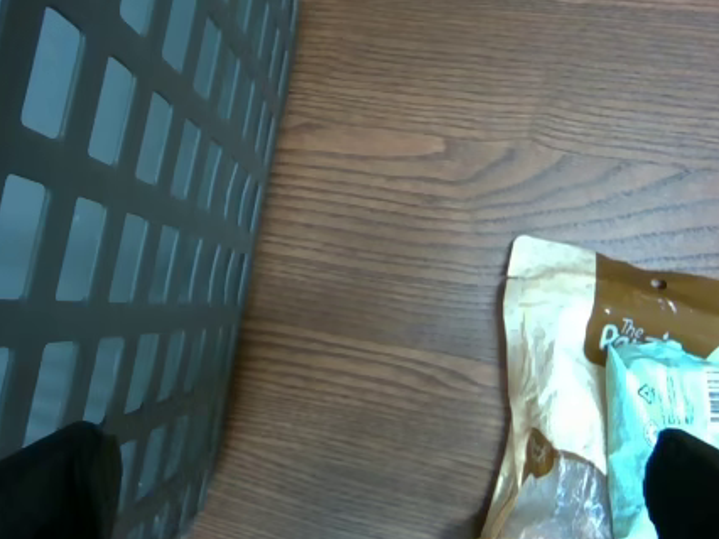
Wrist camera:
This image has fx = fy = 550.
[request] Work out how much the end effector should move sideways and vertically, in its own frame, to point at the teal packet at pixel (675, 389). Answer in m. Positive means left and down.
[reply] [-0.138, 0.088]
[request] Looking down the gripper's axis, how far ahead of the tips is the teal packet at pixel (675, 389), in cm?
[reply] 12.6
